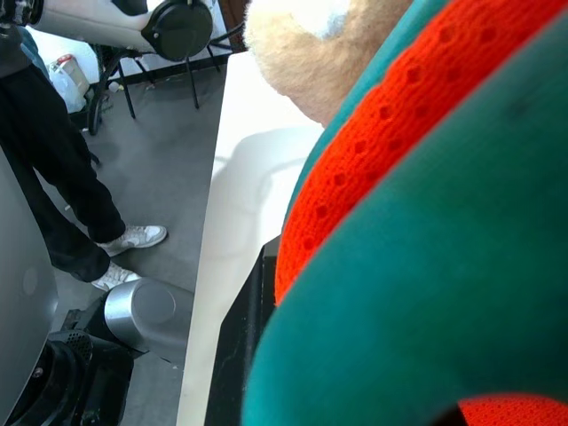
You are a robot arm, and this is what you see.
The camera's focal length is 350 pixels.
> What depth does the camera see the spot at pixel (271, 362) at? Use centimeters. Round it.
Somewhere near 5 centimeters.
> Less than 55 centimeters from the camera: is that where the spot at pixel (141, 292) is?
yes
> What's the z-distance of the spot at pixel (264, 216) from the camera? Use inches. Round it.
Roughly 13 inches.
